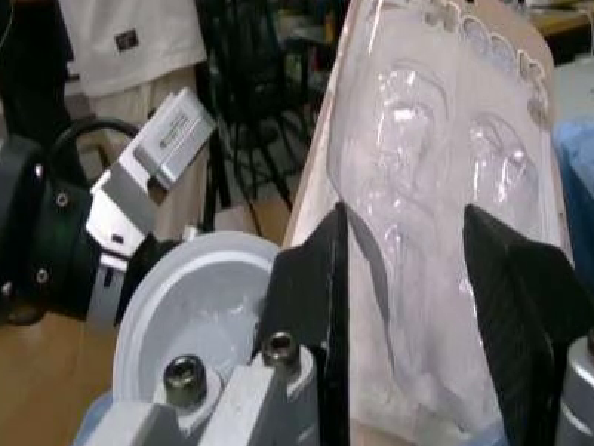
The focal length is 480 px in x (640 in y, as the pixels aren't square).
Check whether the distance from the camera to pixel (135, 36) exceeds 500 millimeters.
Yes
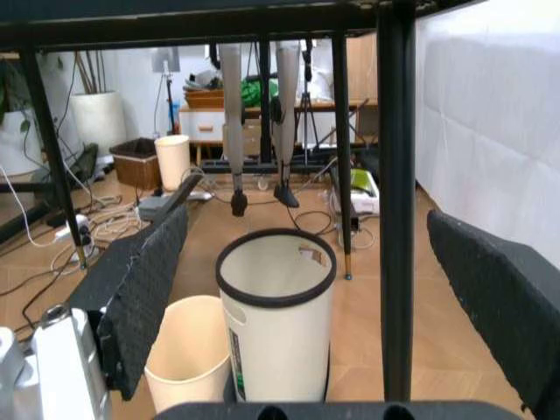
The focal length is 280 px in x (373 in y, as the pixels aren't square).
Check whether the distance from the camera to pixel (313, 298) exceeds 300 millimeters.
Yes
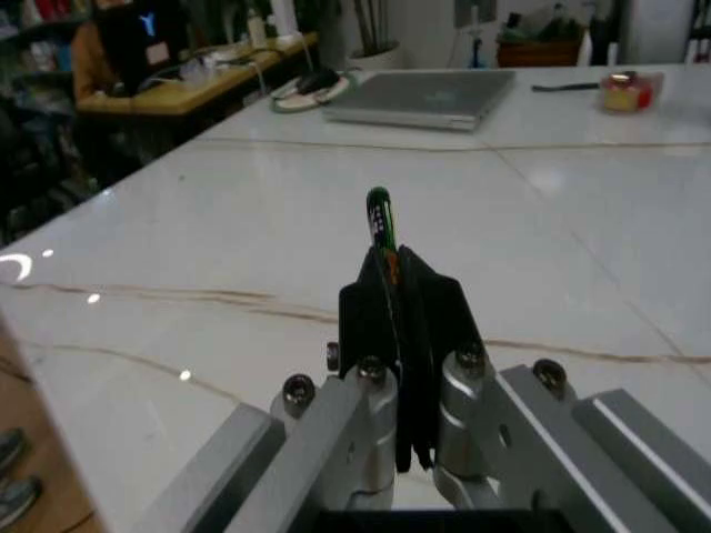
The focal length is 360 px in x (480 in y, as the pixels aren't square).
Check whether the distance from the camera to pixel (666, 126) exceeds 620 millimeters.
No
